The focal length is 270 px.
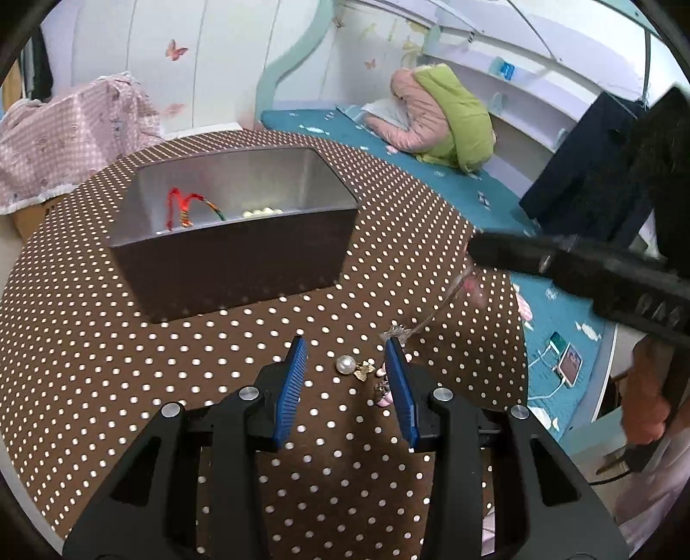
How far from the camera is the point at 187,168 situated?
0.16 metres

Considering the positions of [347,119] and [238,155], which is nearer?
[238,155]

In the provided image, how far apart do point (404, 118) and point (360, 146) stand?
0.32 m

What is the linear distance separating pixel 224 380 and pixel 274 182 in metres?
0.16

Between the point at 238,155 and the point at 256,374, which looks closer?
the point at 256,374

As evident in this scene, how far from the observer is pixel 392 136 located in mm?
1239

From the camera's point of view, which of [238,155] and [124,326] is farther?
[238,155]

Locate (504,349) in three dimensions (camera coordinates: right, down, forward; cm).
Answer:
(13.2, 5.9, 18.6)

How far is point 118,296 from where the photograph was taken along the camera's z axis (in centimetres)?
14.1

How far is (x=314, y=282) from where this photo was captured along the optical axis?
18.2cm

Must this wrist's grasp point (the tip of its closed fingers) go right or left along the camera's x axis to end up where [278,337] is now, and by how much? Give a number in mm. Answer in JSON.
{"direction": "left", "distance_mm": 41}

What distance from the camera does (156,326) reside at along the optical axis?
0.14 meters

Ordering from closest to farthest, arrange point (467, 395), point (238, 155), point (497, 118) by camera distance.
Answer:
point (467, 395)
point (238, 155)
point (497, 118)

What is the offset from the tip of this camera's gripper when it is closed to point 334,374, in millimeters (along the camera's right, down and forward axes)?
(-7, 23, 18)

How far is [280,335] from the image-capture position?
158mm

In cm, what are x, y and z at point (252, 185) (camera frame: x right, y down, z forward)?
(-7.7, -7.7, 20.2)

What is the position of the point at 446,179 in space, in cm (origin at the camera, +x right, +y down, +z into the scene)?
(48.3, -47.3, 114.6)

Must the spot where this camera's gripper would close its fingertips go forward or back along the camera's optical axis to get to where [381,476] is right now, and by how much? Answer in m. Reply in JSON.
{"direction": "back", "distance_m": 0.019}

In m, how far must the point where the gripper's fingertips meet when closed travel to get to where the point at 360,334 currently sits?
0.04

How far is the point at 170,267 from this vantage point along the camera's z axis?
0.382ft

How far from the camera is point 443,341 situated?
0.18 m

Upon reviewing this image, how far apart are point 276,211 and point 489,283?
0.22 m

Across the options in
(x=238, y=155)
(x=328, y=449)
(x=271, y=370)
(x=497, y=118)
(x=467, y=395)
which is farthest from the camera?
(x=497, y=118)

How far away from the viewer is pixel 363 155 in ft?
1.24

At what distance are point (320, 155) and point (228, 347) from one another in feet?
0.50

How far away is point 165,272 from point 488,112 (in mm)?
1778

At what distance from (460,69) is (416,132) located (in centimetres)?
76.2
